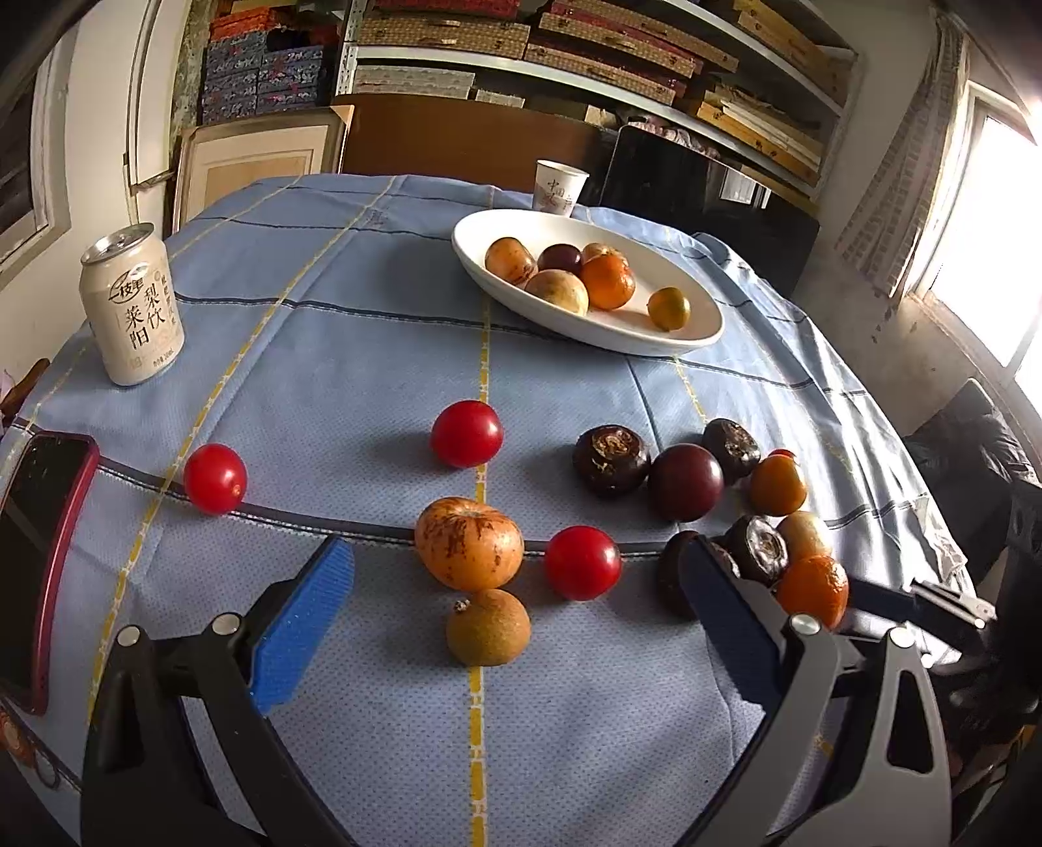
Going sideways from the right border of the picture to the dark plum, would the path cross the spotted orange fruit at (469, 545)'s horizontal position?
no
If the camera's far clipping plane were pulled steadily inward, which of the paper cup or the spotted orange fruit at (469, 545) would get clipped first?
the paper cup
Pulled directly away from the camera, would the dark plum lead the way ahead of the small brown fruit at (487, 627)?
yes
Looking from the bottom of the picture upward, is the dark plum seen later than the small brown fruit at (487, 627)?
yes
To reach the dark plum from the image centre, should the gripper move towards or away from the image's right edge?
towards
If a ripple spread out evenly in all directions from the camera, which object would it pass first, the dark plum or the small brown fruit at (487, 627)?
the small brown fruit
